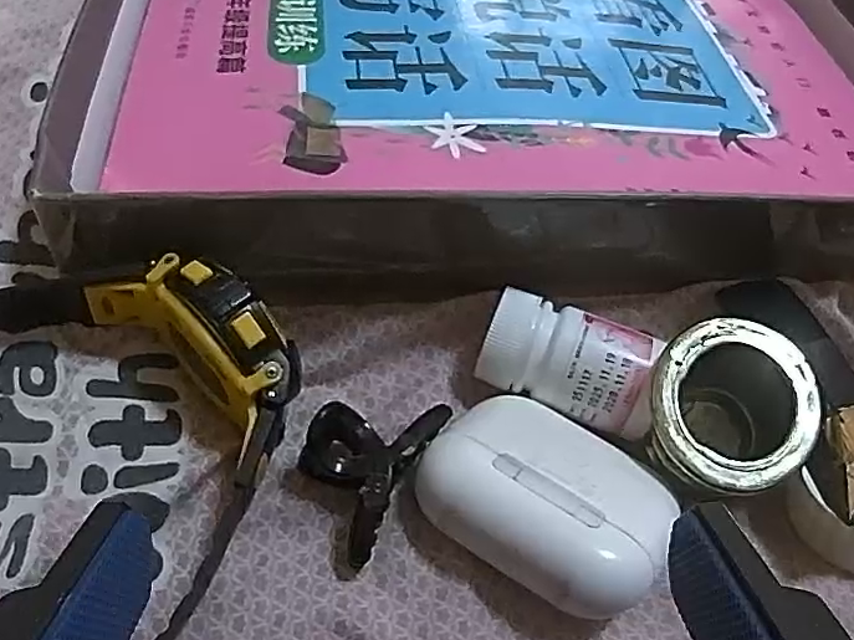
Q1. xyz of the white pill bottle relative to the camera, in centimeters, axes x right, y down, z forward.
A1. (3.4, 1.1, 18.4)

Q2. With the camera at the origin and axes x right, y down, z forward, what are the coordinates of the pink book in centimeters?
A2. (3.2, -9.0, 26.2)

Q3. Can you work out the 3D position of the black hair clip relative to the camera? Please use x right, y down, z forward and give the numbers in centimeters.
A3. (-1.2, 3.3, 16.9)

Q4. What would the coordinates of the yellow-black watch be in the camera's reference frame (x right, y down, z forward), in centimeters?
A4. (-3.9, 0.7, 15.8)

